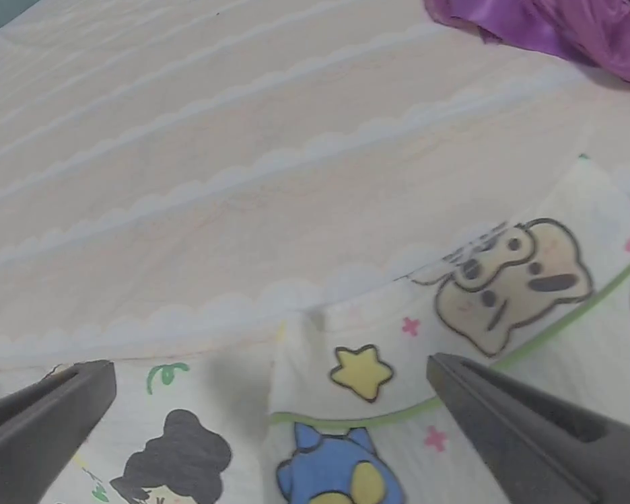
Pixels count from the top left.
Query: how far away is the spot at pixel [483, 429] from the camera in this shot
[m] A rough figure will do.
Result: 0.08 m
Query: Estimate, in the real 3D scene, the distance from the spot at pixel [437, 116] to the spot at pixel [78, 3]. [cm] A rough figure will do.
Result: 76 cm
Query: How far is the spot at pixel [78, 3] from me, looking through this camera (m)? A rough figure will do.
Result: 0.49 m
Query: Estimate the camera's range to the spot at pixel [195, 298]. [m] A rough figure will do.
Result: 0.16 m
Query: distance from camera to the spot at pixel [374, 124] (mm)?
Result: 183 mm
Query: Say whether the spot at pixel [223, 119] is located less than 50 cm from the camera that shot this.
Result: Yep
